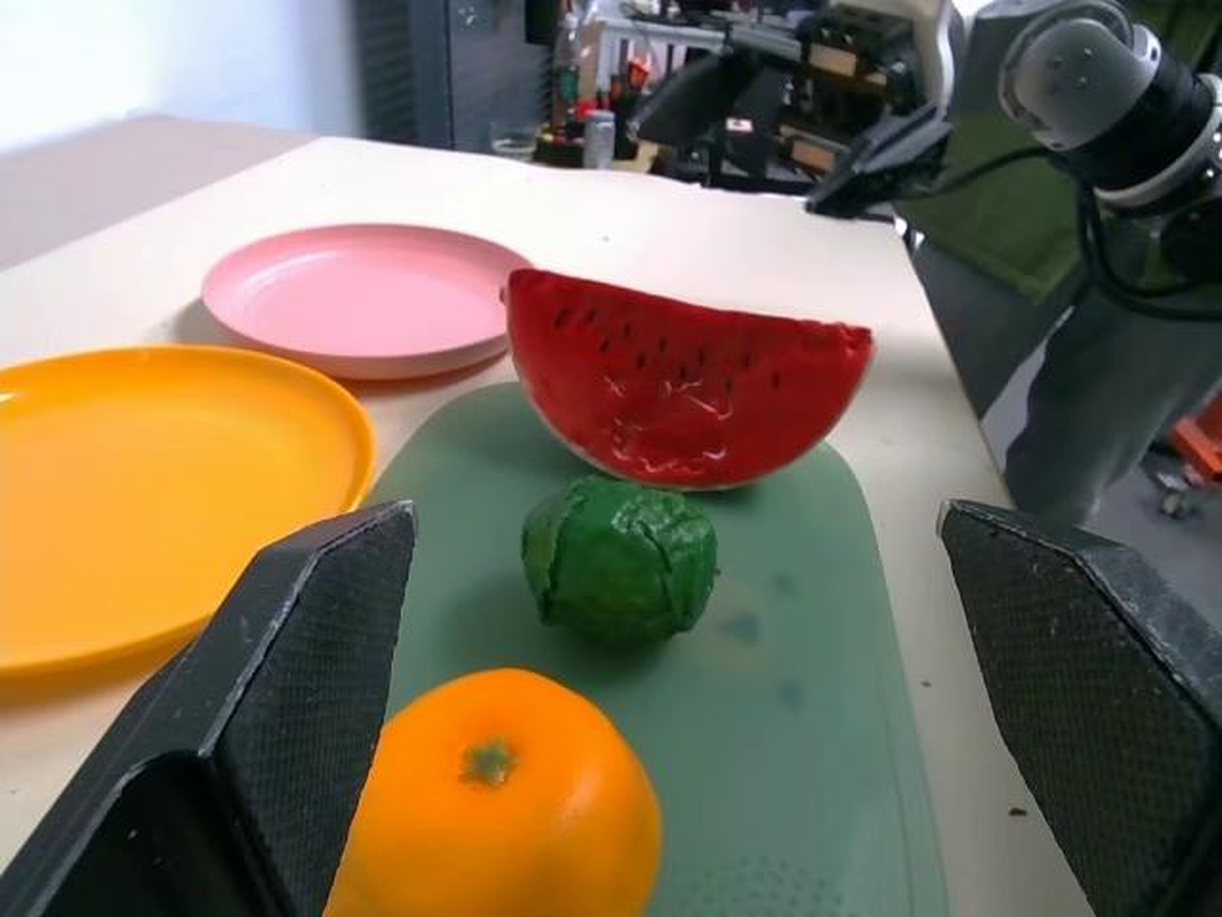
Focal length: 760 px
Operator: which is nearer, the bumpy green ball or the round orange fruit
Robot: round orange fruit
Operator: Not the length, the width: how wide is the bumpy green ball, in centimeters?
Robot: 6.2
Operator: Find the real distance, not the image one, between the round orange fruit located at (506, 801) and the bumpy green ball located at (617, 553). Give it in centimeters.
Robot: 8.9
